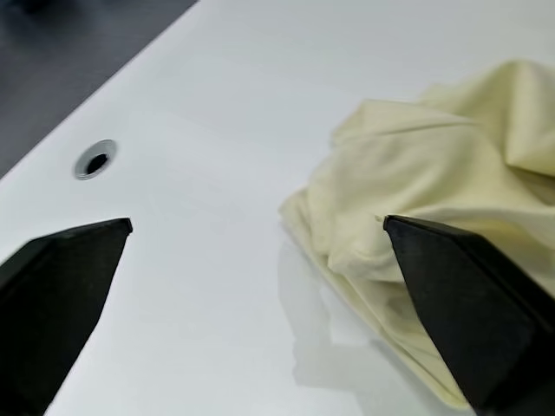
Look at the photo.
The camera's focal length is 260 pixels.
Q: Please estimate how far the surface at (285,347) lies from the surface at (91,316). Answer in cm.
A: That's roughly 11.5 cm.
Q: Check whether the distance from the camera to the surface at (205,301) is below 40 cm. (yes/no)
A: yes
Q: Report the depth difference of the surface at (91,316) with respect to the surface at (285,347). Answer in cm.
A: Around -8.5 cm, I think.
